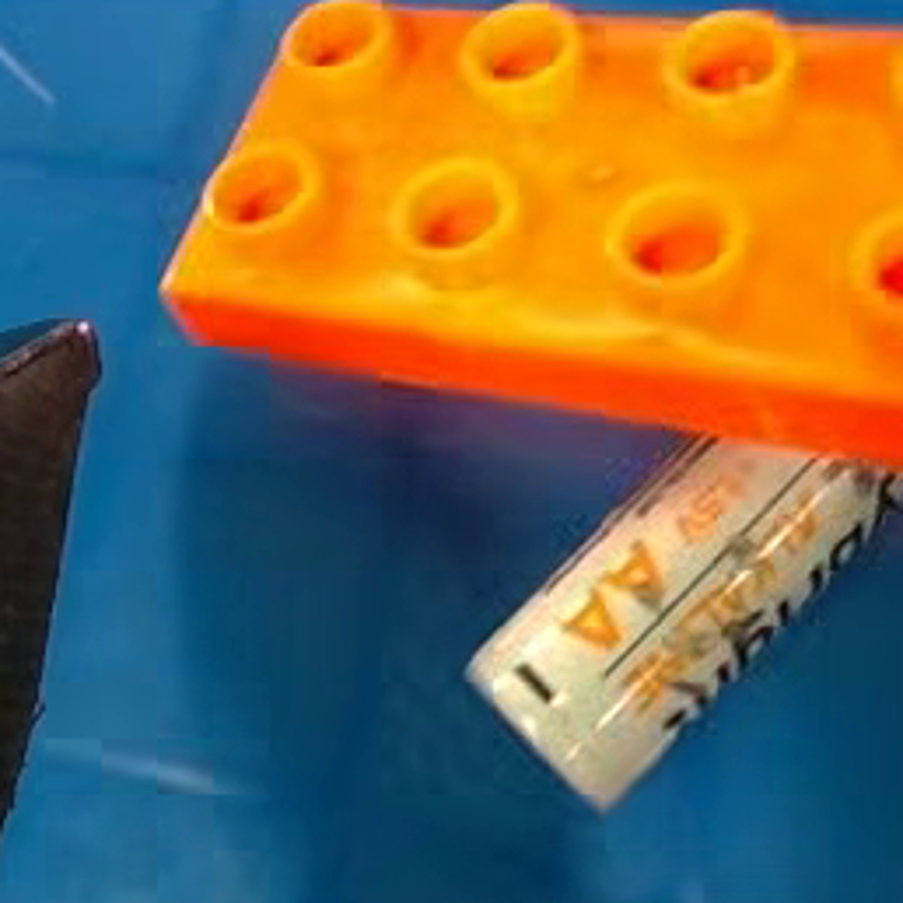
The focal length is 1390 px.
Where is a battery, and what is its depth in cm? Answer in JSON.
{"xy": [656, 614], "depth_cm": 9.4}
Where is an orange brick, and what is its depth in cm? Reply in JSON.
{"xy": [736, 222], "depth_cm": 8.8}
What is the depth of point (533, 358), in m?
0.090
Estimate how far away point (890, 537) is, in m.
0.103
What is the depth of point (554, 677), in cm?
9.4
